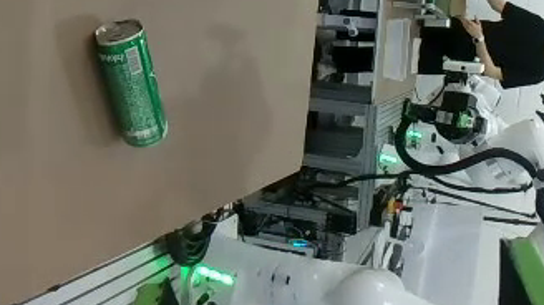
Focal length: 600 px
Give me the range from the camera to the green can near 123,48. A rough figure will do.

Roughly 22 inches

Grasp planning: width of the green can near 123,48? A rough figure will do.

Roughly 2 inches

